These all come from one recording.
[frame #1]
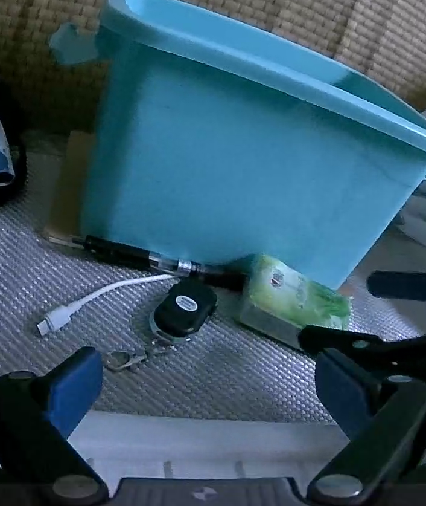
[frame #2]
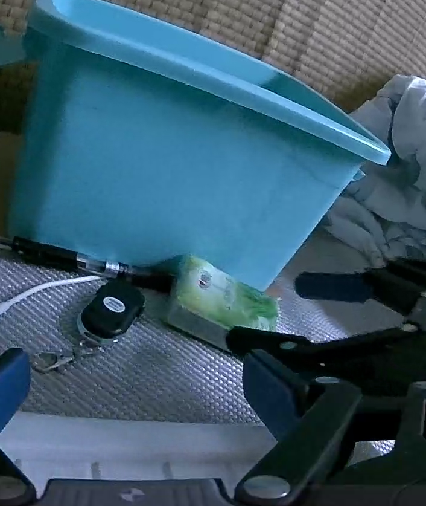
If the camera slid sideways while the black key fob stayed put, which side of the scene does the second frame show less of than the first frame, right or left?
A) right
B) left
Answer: B)
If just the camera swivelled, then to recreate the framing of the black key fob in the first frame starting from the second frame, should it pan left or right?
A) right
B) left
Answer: B)
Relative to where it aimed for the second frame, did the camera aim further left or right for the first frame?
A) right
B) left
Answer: B)
